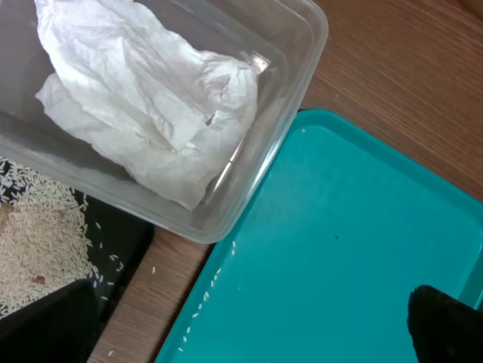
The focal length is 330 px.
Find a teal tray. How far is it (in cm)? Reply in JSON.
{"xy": [357, 230], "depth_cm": 35.4}
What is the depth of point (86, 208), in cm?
29.9
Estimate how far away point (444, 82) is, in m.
0.371
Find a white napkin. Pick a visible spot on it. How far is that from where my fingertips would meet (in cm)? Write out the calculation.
Where the fingertips would meet: pixel (251, 298), depth ≈ 9.5 cm
White napkin: pixel (149, 97), depth ≈ 25.0 cm
Forward = object depth − fingertip depth = 25.0 − 9.5 = 15.5 cm
Right of the fingertips ≈ -8.0 cm
Down from the fingertips ≈ -9.9 cm
Distance = √(forward² + right² + down²) = √(15.5² + (-8.0)² + (-9.9)²) = 20.1 cm
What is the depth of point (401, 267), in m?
0.367
